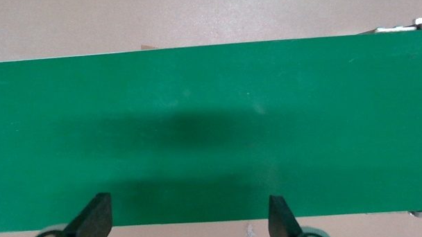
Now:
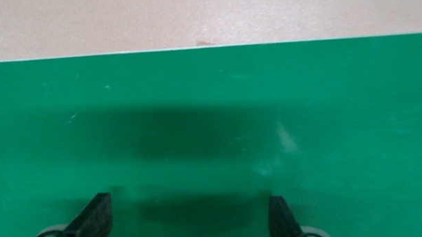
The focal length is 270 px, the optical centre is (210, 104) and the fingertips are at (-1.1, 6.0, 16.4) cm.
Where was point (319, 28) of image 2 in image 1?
[232, 35]
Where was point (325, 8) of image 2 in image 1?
[236, 20]
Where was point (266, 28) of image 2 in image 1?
[193, 35]
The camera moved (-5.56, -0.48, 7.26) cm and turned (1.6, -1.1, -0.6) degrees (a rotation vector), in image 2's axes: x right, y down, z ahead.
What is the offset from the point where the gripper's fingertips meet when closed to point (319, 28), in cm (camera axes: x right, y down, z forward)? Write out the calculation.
Match in image 1: (232, 35)
Lens distortion: small
Without the rotation = (232, 35) rotated by (-1.6, 1.1, 0.6) degrees = (238, 43)
Disparity in x = 238 - 319 = -81 px
Pixels from centre = 238 - 210 = 28 px
Depth = (focal length * move right - pixels from centre * move ahead) / disparity = (270 * (-5.56) - 28 * 7.26) / (-81) = (-1501.2 - 203.28) / (-81) = -1704.48 / (-81) = 21.0 cm
Right of the camera: about 8.6 cm
Down from the camera: about -6.0 cm
Offset = (right, down, depth) - fingertips = (8.6, -6.0, 21.0) - (-1.1, 6.0, 16.4) = (9.7, -12.0, 4.6) cm
If I closed now, would that point be between the fingertips? no
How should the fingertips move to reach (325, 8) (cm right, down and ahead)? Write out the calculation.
Match in image 1: (236, 20)
Lens distortion: small
Without the rotation = (236, 20) rotated by (-1.6, 1.1, 0.6) degrees = (242, 28)
Disparity in x = 242 - 325 = -83 px
Pixels from centre = 242 - 210 = 32 px
Depth = (focal length * move right - pixels from centre * move ahead) / disparity = (270 * (-5.56) - 32 * 7.26) / (-83) = (-1501.2 - 232.32) / (-83) = -1733.52 / (-83) = 20.9 cm
Right of the camera: about 9.0 cm
Down from the camera: about -7.5 cm
Offset = (right, down, depth) - fingertips = (9.0, -7.5, 20.9) - (-1.1, 6.0, 16.4) = (10.1, -13.5, 4.5) cm
If I closed now, would that point be between the fingertips? no
